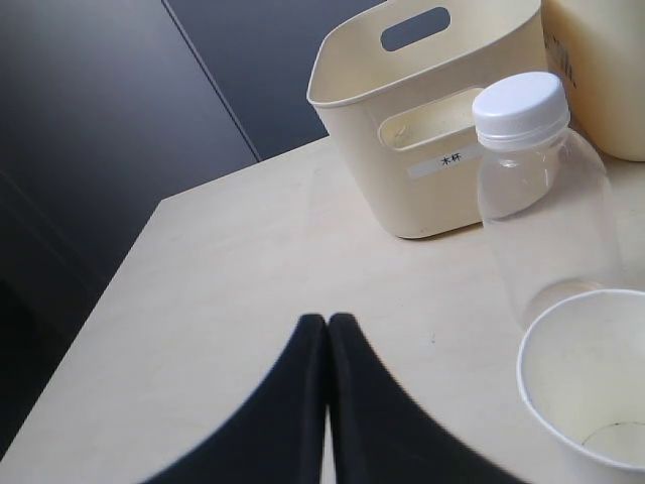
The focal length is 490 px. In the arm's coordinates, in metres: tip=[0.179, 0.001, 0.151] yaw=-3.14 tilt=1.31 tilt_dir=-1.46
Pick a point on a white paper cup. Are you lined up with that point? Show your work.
White paper cup: pixel (597, 420)
Spot straight below the gripper: below the picture
Error right in the picture ≈ 0.073 m
Error up in the picture ≈ 0.059 m
Picture right, in the arm's axes = (cos(yaw), sin(yaw)) = (cos(-3.14), sin(-3.14)) = (-1.000, -0.002)
Picture up, in the arm's axes = (-sin(yaw), cos(yaw)) = (0.002, -1.000)
Move = error right * picture right + error up * picture up = 0.073 * (-1.000, -0.002) + 0.059 * (0.002, -1.000) = (-0.073, -0.059) m
New position = tip + move = (0.179, 0.001) + (-0.073, -0.059) = (0.106, -0.058) m
Length of the move = sqrt((-0.073)^2 + (-0.059)^2) = 0.094 m
Lined up (within 0.02 m)? 0.094 >= 0.02, so no
